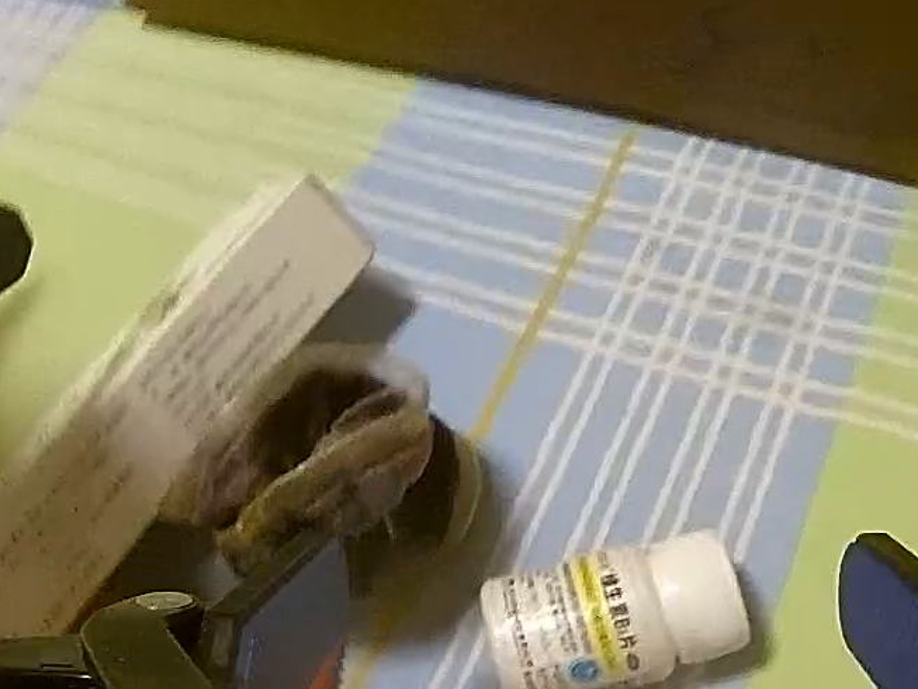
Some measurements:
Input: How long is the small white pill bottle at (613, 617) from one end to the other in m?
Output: 0.048
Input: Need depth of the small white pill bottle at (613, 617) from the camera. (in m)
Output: 0.188
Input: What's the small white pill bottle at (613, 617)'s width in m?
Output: 0.027
